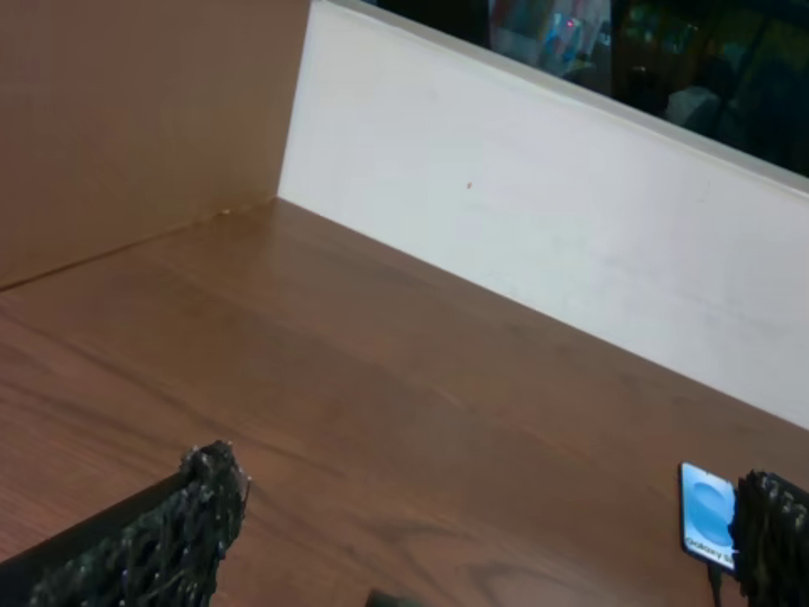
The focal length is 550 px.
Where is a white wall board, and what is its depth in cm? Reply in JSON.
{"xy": [619, 253], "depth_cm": 92.0}
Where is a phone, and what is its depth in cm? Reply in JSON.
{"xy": [708, 513], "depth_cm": 65.9}
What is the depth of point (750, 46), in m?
0.81
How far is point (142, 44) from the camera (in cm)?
62.4
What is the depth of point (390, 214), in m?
1.00
